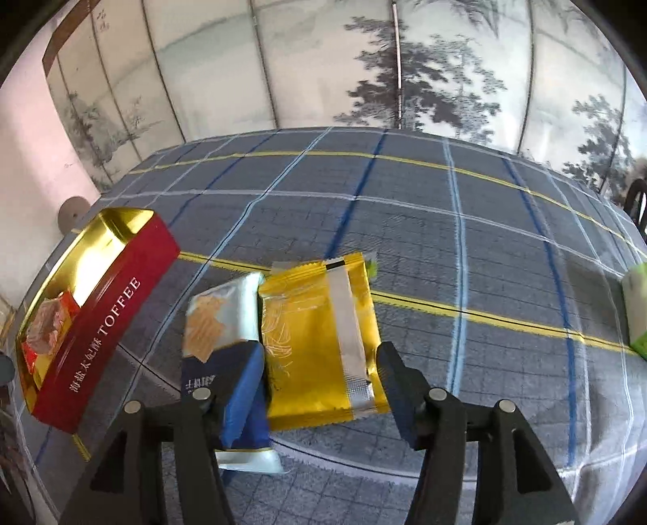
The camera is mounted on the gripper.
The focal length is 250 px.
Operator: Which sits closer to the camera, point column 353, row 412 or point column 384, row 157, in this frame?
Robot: point column 353, row 412
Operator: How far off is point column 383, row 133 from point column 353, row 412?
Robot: 41.0cm
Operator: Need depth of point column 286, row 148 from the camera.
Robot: 35.1cm
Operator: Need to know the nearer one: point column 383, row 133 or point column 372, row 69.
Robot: point column 383, row 133
